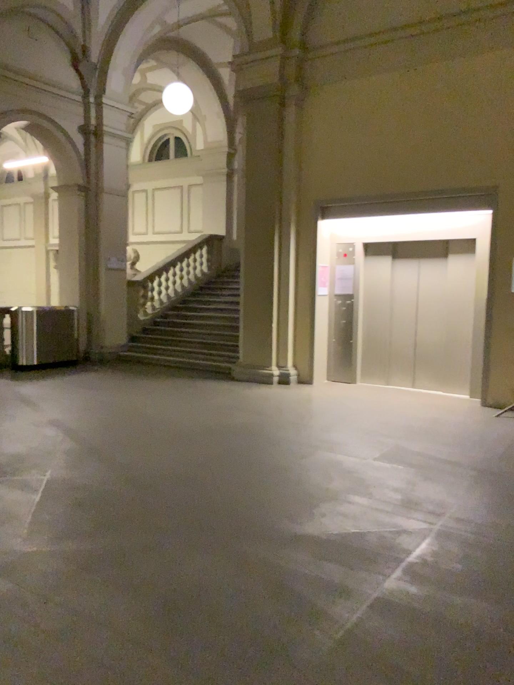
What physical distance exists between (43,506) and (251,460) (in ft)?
5.41

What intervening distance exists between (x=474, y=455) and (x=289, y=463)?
1.56m

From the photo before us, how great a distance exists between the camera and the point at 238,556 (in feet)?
9.60

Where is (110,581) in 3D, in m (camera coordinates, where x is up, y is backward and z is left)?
(-1.14, -2.66, 0.68)

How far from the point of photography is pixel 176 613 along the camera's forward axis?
241cm

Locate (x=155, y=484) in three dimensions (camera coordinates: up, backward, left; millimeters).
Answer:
(-1035, -3957, 697)

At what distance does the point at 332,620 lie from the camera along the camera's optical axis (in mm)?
2391

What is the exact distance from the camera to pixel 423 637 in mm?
2297

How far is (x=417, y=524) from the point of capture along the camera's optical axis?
3389 millimetres

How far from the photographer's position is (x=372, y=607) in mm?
2500

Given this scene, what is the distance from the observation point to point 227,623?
2346 mm

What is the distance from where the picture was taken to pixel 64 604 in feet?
8.08

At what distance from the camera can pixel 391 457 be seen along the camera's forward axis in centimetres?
470

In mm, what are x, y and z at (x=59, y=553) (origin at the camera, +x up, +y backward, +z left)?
(-1121, -2924, 1008)

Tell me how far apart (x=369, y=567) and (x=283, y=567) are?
431mm
